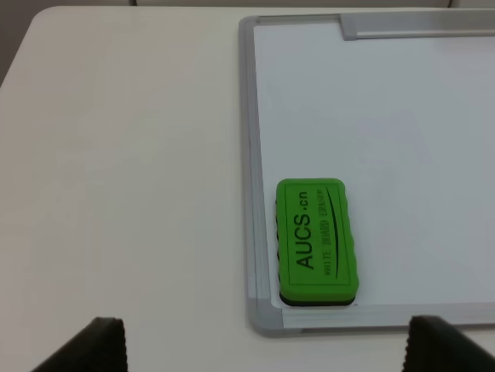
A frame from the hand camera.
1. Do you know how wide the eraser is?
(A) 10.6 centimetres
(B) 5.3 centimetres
B
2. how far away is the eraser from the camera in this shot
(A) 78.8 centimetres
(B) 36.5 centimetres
B
